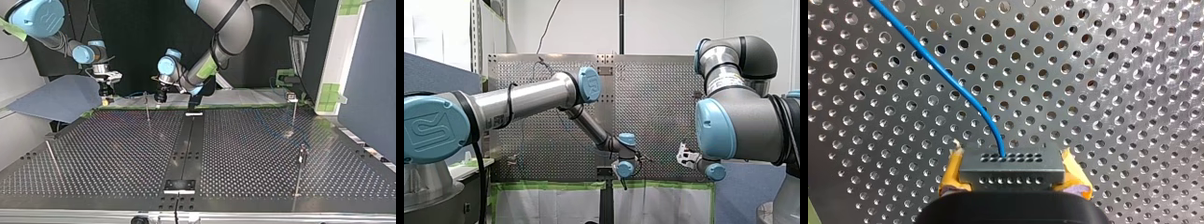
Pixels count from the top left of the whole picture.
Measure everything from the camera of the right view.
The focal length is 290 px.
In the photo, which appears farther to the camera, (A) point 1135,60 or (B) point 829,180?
(B) point 829,180

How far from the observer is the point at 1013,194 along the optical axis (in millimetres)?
82

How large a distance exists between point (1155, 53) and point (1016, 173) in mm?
199

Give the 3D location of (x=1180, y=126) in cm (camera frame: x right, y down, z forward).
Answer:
(16.5, 1.4, 27.5)

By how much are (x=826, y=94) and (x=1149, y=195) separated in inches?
12.86

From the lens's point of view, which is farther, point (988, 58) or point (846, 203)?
point (846, 203)

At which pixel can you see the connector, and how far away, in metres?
[1012,165], 0.114 metres

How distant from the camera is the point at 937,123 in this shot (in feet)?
0.874

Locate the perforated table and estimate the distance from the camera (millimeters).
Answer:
[1112, 92], 260 millimeters

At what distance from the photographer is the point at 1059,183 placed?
11.2 cm

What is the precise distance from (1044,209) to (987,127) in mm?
197

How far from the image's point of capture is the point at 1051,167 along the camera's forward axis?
11.3 centimetres

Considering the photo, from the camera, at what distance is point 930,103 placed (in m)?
0.260

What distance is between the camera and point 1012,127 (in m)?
0.271

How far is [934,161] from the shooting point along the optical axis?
0.931ft

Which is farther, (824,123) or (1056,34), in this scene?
(824,123)

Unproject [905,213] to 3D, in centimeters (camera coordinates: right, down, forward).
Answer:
(-10.6, 10.7, 30.4)

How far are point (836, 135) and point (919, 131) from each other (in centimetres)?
7.7

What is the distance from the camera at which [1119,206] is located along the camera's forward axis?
0.305 m
